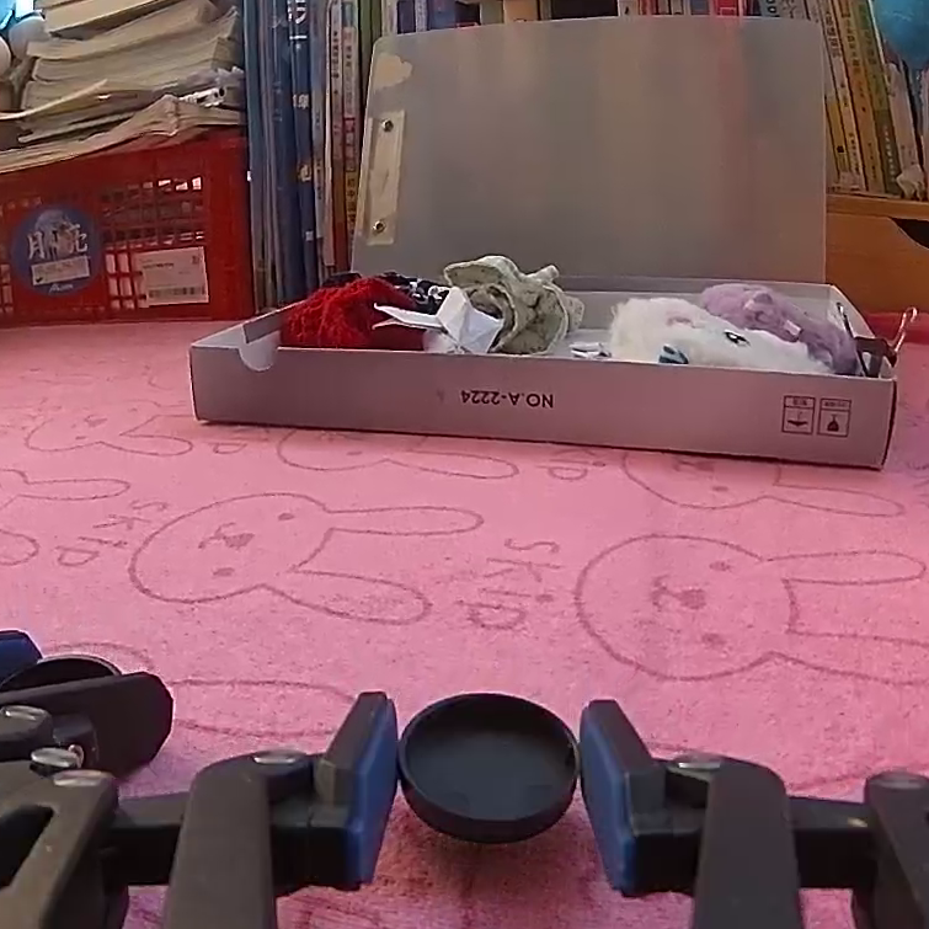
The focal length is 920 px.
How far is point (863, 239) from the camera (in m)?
0.545
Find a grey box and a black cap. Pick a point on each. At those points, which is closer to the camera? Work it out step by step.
Grey box: at (543, 409), depth ≈ 35.4 cm
Black cap: at (486, 775), depth ≈ 14.9 cm
Compare the depths: 14.9 < 35.4
Closer: black cap
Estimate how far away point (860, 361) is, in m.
0.370
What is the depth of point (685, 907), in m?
0.144
